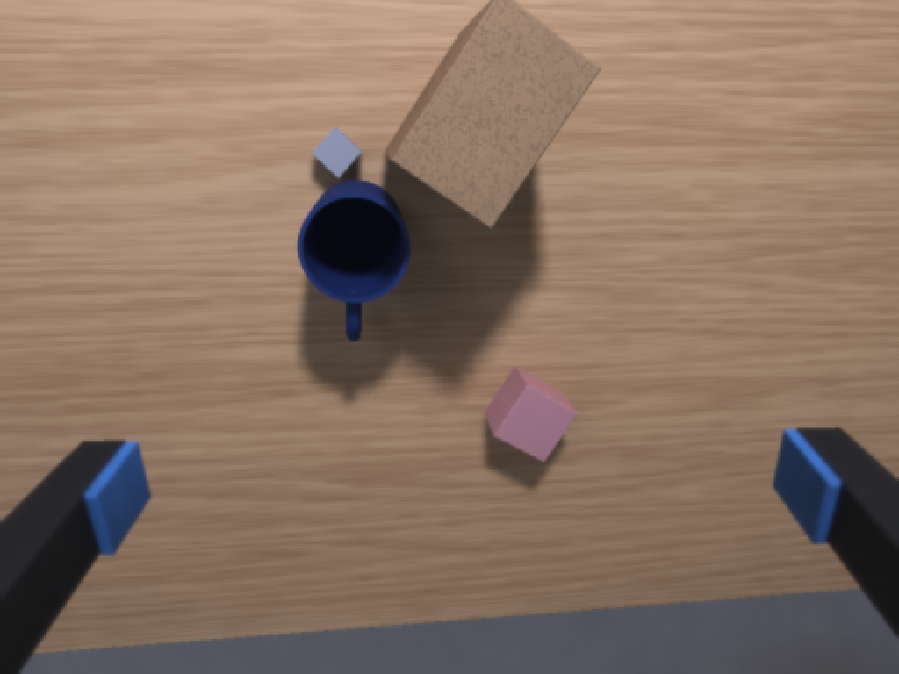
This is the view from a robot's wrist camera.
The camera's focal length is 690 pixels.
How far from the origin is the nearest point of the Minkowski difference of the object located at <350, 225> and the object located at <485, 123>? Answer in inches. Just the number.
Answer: 1
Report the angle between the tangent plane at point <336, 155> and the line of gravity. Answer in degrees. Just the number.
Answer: 90
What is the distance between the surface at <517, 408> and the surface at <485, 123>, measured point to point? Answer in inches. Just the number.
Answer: 9
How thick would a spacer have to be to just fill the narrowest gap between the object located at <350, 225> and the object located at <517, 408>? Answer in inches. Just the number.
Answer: 5
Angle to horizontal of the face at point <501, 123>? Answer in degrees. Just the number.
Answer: 0
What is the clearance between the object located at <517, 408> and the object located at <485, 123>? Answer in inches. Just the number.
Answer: 6
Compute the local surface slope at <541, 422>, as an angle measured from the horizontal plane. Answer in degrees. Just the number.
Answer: 0
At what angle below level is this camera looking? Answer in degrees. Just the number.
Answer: 72
